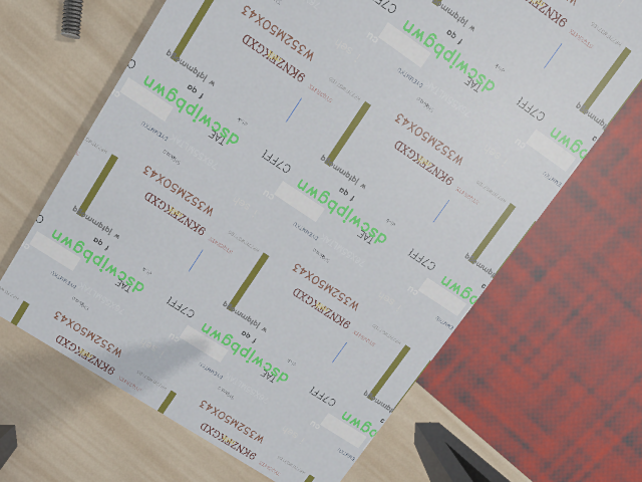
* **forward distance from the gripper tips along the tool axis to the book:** 3 inches
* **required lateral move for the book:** right
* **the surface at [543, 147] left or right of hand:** right
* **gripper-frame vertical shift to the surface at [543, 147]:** 2 inches up
